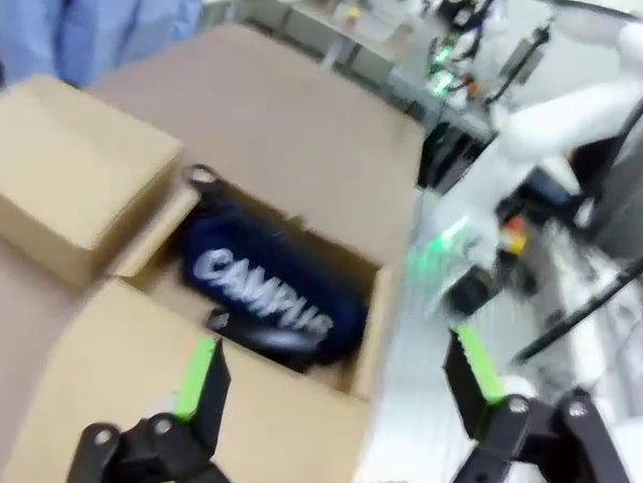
Which is nearer to us in this shot, the open cardboard box seen at x=287, y=409 or the spot at x=414, y=387?
A) the spot at x=414, y=387 B) the open cardboard box seen at x=287, y=409
B
Determine the distance from the spot at x=237, y=402 to the pouch seen at x=270, y=289.
A) 45.8 cm B) 31.5 cm C) 21.6 cm D) 14.8 cm
D
How far is the pouch seen at x=270, y=289 from me, looking through this camera?
A) 40.7 cm B) 154.8 cm C) 79.4 cm
A
Estimate the distance between the camera and the spot at x=365, y=195.
A) 38.2 cm B) 67.2 cm
B
I want to know how far the spot at x=304, y=83 is from the camera.
A) 27.9 cm B) 151.3 cm C) 86.1 cm D) 49.0 cm
C
What's the depth to the spot at x=633, y=201?
A) 672.2 cm B) 450.0 cm C) 301.2 cm D) 1004.1 cm
C
Which of the spot at x=152, y=382 and the spot at x=599, y=74 is at the greater distance from the camera?
A) the spot at x=152, y=382 B) the spot at x=599, y=74
B
